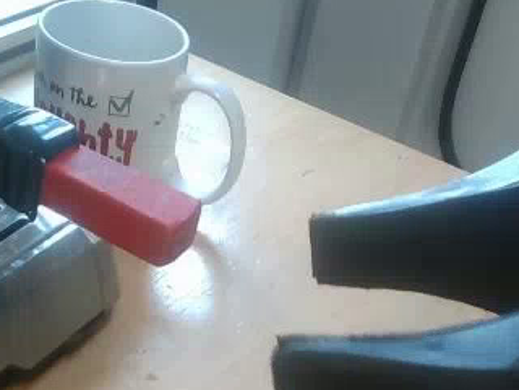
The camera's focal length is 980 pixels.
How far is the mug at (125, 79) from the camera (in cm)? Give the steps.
Real size ≈ 12.1 cm
Edges: (37, 35), (246, 140)
Apparent size = √((246 - 37)² + (140 - 35)²) = 234 px
Distance = focal length · real size / apparent size = 980 · 12.1 / 234 = 50.7 cm
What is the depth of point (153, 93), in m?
0.52
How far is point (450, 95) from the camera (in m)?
1.42
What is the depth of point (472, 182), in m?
0.30
